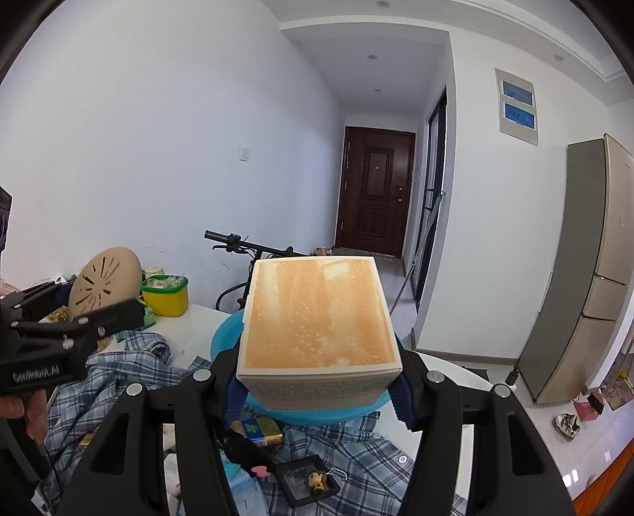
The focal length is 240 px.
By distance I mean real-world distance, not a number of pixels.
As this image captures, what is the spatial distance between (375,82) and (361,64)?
49.2 centimetres

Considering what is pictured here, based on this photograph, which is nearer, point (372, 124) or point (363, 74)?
point (363, 74)

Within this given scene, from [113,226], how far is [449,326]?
6.351 feet

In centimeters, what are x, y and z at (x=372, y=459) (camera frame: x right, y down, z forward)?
(8.3, 28.3, 26.5)

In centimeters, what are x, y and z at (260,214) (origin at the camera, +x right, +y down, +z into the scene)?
(-39.1, -36.3, 167.7)

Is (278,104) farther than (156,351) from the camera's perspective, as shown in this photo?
Yes

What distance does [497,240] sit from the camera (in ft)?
3.999

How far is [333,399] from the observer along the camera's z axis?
0.096 meters

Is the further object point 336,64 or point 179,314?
point 336,64

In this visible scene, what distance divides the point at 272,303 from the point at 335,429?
1.104 ft

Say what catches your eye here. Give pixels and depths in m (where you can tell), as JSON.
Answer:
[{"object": "plaid cloth", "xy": [131, 357], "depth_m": 0.339}, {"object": "small framed figurine", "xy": [313, 478]}, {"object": "orange-topped cream box", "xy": [317, 318], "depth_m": 0.090}, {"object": "small spray bottle", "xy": [511, 375], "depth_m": 0.297}, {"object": "blue basin", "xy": [226, 337], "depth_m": 0.395}]

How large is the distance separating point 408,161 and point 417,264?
5.897 ft

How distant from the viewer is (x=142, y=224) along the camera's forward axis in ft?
2.492

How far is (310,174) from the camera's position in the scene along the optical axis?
250.4 centimetres

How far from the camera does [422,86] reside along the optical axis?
2044 mm

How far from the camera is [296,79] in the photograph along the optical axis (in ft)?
5.425

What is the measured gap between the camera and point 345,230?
4.173 m

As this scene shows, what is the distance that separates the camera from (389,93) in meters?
2.465
